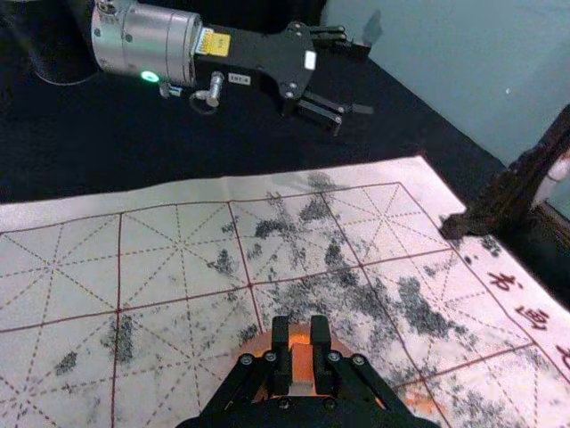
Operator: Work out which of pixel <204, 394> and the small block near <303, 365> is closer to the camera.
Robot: small block near <303, 365>
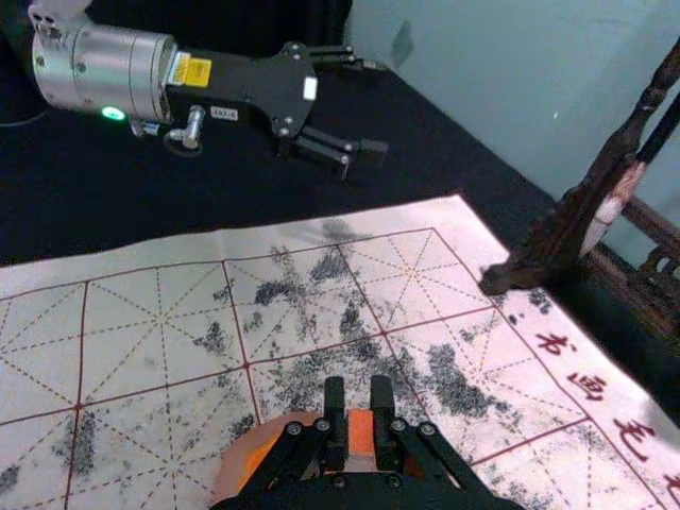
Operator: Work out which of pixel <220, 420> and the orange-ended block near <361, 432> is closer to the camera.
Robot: orange-ended block near <361, 432>
